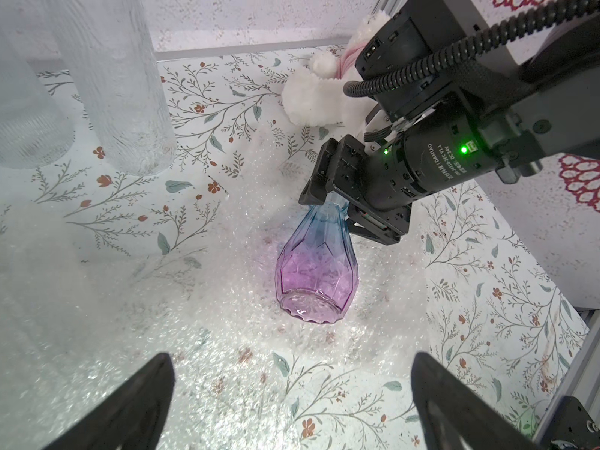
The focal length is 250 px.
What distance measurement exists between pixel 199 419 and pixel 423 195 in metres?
0.28

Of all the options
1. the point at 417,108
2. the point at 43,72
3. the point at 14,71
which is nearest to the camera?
the point at 417,108

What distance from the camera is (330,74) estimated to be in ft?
1.53

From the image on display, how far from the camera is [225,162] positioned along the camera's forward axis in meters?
0.35

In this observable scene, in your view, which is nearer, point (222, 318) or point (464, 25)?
point (464, 25)

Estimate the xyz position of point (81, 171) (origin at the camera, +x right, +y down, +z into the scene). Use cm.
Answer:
(-25.9, -6.0, 29.3)

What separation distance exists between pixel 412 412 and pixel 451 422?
0.28 m

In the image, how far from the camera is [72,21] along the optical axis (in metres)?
0.17

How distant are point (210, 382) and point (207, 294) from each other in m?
0.08

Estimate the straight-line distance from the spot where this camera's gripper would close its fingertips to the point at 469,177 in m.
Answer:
0.15

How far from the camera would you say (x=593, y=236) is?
0.46 meters

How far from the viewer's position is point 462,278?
399mm

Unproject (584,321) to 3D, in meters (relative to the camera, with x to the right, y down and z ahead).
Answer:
(0.509, 0.161, 0.460)

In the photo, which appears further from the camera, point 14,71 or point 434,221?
point 434,221

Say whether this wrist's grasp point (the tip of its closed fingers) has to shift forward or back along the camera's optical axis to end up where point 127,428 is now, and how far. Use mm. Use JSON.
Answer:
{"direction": "back", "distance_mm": 27}

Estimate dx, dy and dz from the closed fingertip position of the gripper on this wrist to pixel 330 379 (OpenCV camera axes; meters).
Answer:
(0.035, 0.114, 0.190)

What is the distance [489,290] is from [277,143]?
0.40m

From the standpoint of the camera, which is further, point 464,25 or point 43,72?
point 43,72

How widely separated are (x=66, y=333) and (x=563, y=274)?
775 mm

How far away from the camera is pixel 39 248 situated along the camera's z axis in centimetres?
25.2

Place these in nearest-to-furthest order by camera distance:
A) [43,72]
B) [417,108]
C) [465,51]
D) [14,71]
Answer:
[465,51] < [417,108] < [14,71] < [43,72]

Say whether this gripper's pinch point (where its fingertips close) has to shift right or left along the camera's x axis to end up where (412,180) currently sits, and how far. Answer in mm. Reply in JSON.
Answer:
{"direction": "right", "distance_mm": 86}

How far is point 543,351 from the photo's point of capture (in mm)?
395

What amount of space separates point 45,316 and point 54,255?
5.6 cm

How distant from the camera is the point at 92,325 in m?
0.24

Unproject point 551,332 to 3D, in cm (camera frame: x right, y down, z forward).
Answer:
(40.5, 16.1, 41.4)

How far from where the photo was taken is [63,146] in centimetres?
29.0
